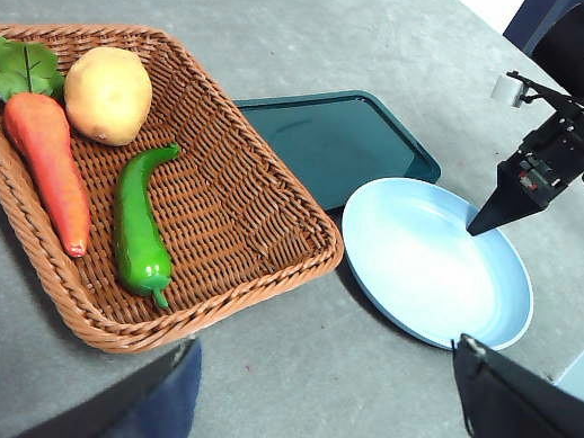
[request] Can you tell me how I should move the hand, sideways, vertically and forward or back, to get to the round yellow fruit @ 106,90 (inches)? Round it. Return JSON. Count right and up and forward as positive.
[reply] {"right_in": -7, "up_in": 2, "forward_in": 11}
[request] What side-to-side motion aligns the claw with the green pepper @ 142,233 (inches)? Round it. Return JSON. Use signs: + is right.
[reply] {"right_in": -5}
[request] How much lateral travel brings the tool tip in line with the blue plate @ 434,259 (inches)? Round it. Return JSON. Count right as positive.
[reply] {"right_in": 4}
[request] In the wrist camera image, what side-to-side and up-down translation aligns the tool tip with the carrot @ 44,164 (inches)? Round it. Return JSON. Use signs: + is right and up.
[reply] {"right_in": -8, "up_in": 0}
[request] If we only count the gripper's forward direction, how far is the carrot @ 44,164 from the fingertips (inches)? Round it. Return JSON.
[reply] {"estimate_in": 9}
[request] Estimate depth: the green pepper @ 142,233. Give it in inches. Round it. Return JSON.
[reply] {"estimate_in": 14}
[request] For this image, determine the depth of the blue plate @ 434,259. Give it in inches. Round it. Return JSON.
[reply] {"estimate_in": 20}
